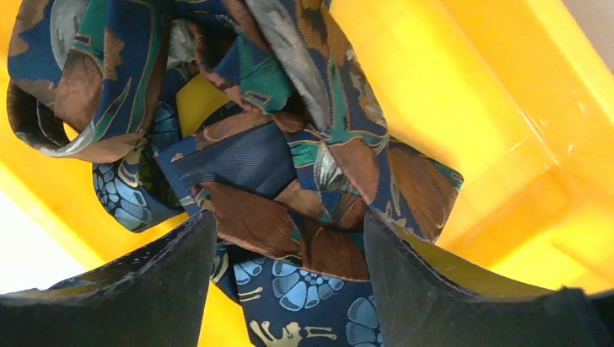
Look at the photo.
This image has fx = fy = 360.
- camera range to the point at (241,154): 17.9cm
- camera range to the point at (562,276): 21.7cm
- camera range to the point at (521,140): 23.1cm
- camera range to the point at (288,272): 22.1cm
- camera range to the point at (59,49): 15.1cm
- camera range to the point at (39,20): 14.5cm
